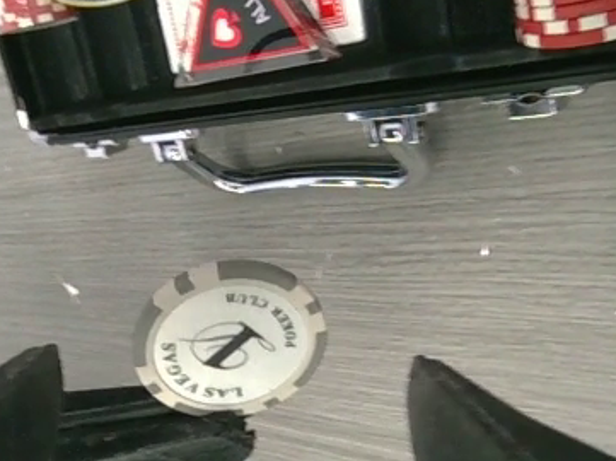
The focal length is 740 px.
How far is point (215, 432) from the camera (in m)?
0.161
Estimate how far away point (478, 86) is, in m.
0.211
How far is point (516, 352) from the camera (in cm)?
27.9
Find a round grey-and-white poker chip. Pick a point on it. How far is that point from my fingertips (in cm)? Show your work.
Where the fingertips would meet: pixel (229, 370), depth ≈ 14.9 cm
Round grey-and-white poker chip: pixel (232, 323), depth ≈ 14.8 cm
Forward = object depth - fingertip depth = 14.8 - 14.9 = -0.1 cm
Right of the fingertips ≈ 0.1 cm
Down from the fingertips ≈ -1.0 cm
Total distance = √(forward² + right² + down²) = √((-0.1)² + 0.1² + (-1.0)²) = 1.0 cm
